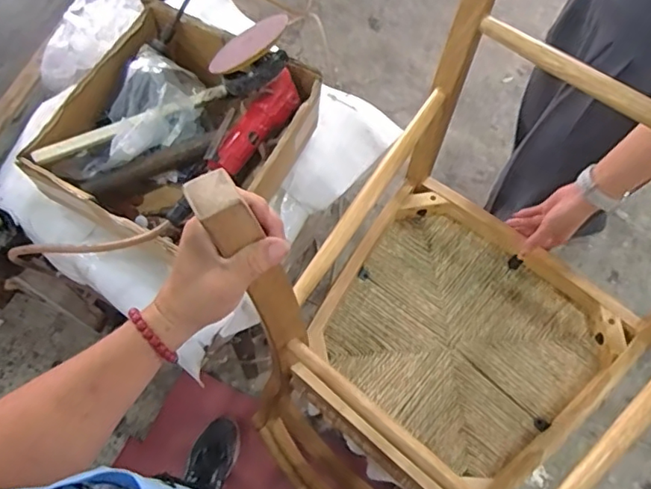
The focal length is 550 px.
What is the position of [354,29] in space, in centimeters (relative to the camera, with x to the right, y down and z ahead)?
(9.6, -73.6, 187.7)

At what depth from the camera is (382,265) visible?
3.085 feet

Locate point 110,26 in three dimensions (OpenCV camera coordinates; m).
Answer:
(-0.352, -0.355, 0.865)

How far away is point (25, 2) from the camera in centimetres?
94.7

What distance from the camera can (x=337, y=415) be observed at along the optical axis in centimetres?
82.9

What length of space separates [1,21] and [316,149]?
619 millimetres

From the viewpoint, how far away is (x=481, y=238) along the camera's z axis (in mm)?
963

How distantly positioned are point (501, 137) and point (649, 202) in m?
0.446

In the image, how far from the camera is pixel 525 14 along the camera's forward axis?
1.865 m

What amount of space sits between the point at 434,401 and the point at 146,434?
0.804 m

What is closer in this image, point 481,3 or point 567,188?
point 481,3

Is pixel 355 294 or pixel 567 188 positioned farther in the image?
pixel 355 294

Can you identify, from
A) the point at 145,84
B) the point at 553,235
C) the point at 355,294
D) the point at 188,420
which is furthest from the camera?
the point at 188,420

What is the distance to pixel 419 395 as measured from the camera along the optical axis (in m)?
0.847

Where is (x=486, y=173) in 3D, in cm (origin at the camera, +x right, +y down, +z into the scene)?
(48.1, -21.2, 167.8)

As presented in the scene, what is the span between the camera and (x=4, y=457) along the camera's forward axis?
1.217ft

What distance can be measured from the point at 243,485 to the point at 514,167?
36.44 inches

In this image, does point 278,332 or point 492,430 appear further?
point 492,430

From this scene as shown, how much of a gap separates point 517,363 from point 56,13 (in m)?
0.998

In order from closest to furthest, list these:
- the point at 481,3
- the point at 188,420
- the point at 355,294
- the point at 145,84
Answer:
the point at 481,3 → the point at 145,84 → the point at 355,294 → the point at 188,420

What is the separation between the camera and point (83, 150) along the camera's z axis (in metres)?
0.746

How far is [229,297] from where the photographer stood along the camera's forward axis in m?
0.411

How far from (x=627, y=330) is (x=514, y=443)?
0.243 metres
